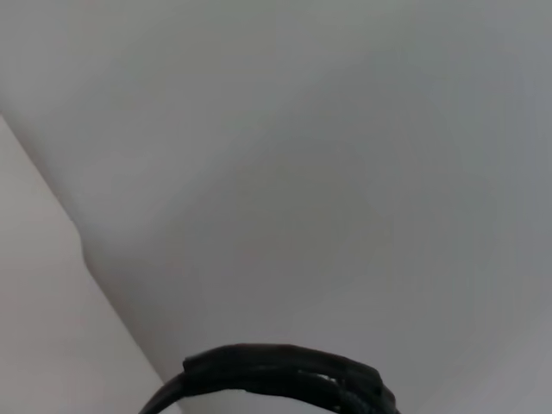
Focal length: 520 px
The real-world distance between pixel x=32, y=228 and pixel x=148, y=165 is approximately 118 mm.
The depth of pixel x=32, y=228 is 454 mm.
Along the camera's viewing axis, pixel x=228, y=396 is 448 mm out.
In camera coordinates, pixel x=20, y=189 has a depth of 483 mm.
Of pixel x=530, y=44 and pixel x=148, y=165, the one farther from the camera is pixel x=148, y=165.
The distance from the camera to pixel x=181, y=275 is 479 mm.
